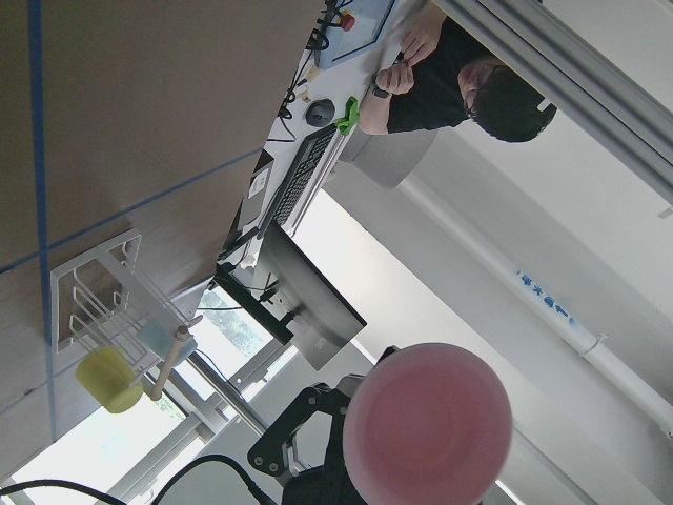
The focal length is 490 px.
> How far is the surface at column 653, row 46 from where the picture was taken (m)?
Roughly 2.020 metres.
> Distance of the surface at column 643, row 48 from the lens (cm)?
It's roughly 204.5 centimetres from the lens.
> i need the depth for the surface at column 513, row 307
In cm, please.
I'd say 254.0 centimetres.
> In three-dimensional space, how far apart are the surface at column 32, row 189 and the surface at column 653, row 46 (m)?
Around 2.371 metres, point to point.
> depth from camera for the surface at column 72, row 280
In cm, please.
It's roughly 67.6 centimetres from the lens.
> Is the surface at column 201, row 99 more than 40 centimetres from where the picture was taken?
yes
